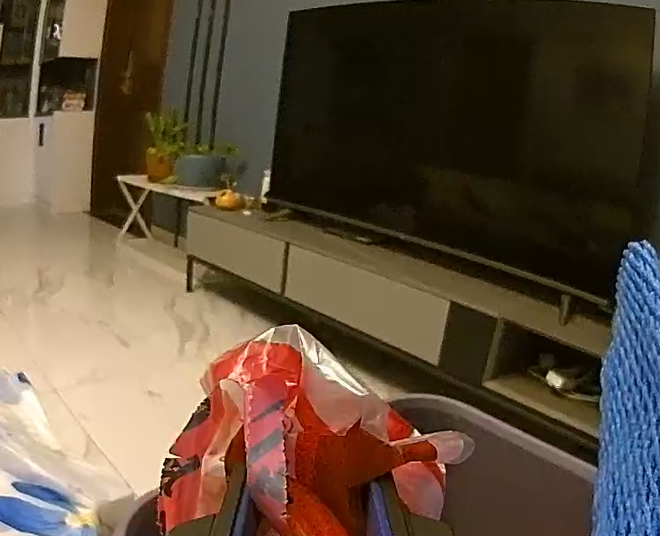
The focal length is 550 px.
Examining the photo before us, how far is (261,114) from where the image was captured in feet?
8.060

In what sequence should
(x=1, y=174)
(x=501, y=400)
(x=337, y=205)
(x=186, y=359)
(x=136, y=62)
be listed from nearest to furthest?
(x=501, y=400) → (x=186, y=359) → (x=337, y=205) → (x=136, y=62) → (x=1, y=174)

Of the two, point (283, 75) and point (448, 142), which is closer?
point (448, 142)

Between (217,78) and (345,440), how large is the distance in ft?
9.400

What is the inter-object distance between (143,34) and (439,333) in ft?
9.890

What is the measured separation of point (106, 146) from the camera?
3.758m

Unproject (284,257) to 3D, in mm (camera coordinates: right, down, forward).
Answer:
(-152, -37, 1826)

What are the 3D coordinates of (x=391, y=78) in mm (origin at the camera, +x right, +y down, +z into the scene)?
(206, -644, 1744)

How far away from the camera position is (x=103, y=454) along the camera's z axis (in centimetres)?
113.8

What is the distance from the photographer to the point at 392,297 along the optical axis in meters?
1.511

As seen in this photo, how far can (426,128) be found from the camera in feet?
5.476

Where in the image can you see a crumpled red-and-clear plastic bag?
(310, 438)

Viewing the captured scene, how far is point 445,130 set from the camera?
5.324ft

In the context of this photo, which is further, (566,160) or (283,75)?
(283,75)

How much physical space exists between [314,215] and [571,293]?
1034 mm

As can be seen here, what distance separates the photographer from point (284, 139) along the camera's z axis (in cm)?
212.6

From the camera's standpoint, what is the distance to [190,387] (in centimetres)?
149.7

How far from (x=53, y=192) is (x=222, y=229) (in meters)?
2.558

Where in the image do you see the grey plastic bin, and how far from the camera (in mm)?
[505,491], 283 mm
